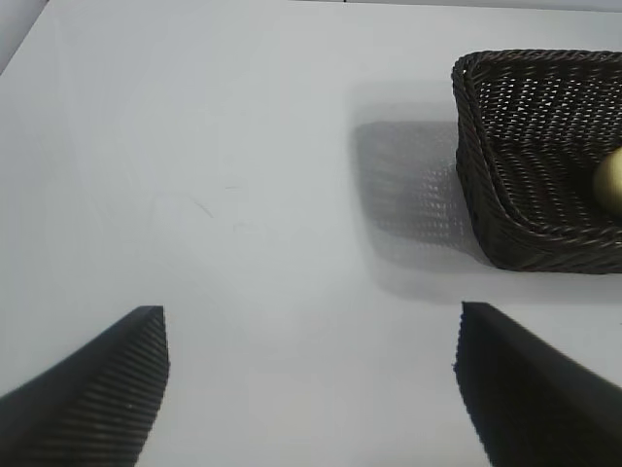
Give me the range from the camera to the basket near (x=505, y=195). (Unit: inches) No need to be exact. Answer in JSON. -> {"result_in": 14}
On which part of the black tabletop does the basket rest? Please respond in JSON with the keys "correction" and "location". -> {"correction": "The tabletop is white, not black.", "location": "right side of the view, toward the top"}
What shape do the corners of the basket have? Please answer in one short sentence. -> The corners of the basket are rounded.
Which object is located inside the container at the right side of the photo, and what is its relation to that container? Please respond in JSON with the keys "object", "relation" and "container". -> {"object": "rounded yellowish object", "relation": "in", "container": "dark woven basket"}
